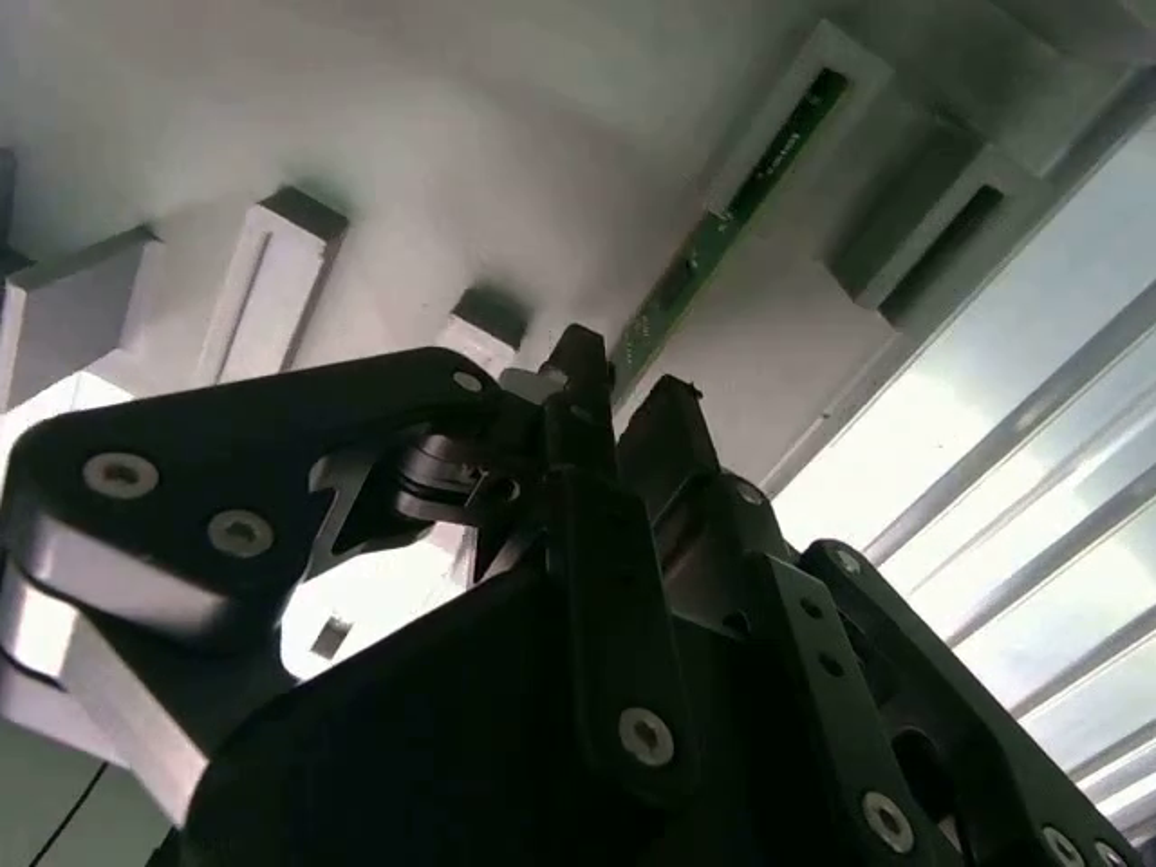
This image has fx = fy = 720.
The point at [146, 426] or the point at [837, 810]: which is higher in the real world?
point at [837, 810]

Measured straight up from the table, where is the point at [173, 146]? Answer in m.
0.000

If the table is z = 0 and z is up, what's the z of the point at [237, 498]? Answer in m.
0.099

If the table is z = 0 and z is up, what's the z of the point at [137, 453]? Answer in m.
0.098

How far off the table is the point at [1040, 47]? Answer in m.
0.000

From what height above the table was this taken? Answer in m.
0.158

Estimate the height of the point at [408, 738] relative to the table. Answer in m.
0.118

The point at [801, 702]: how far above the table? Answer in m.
0.104

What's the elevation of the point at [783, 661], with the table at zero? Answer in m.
0.098

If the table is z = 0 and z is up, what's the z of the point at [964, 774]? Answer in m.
0.097

